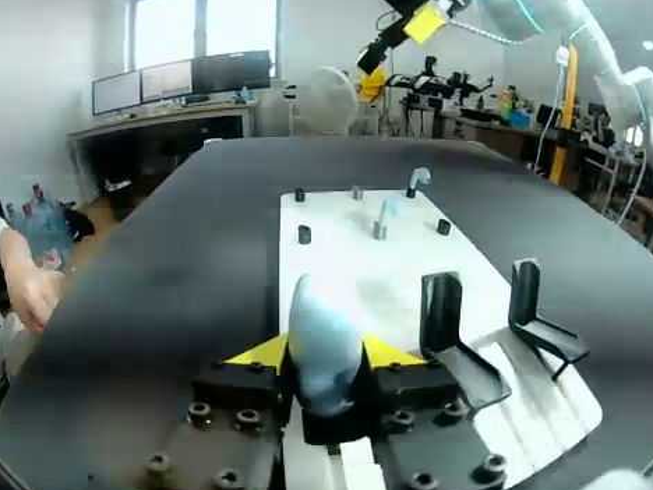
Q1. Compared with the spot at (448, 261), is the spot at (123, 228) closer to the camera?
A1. no

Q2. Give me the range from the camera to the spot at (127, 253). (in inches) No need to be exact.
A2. roughly 9 inches

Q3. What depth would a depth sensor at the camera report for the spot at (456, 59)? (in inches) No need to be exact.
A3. roughly 88 inches

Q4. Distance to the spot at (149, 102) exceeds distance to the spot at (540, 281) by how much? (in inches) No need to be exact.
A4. roughly 69 inches

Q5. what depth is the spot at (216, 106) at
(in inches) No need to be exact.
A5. roughly 70 inches

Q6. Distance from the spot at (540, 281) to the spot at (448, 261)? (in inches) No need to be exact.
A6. roughly 3 inches

